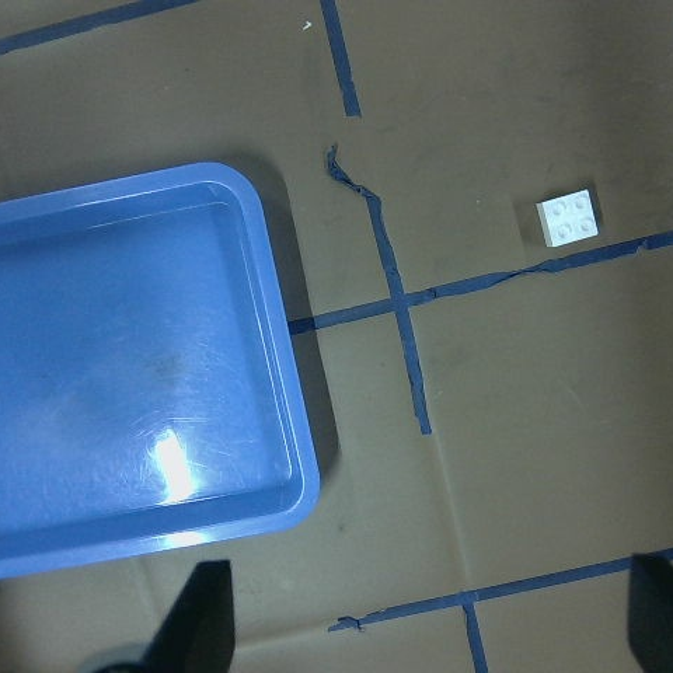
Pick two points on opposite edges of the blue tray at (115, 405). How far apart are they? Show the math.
Actual size ≈ 26.6 cm
Edges: (63, 191), (127, 556)
Size in pixels = √((127 - 63)² + (556 - 191)²) = 371 px
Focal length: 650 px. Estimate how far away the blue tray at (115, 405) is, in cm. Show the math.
Distance from the camera = focal length · actual size / size in pixels = 650 · 26.6 / 371 = 46.6 cm
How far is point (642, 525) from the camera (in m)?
0.498
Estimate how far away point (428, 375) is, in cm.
48.3
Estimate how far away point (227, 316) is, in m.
0.478
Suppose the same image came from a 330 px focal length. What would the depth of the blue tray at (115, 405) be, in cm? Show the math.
Distance from the camera = focal length · actual size / size in pixels = 330 · 26.6 / 371 = 23.7 cm
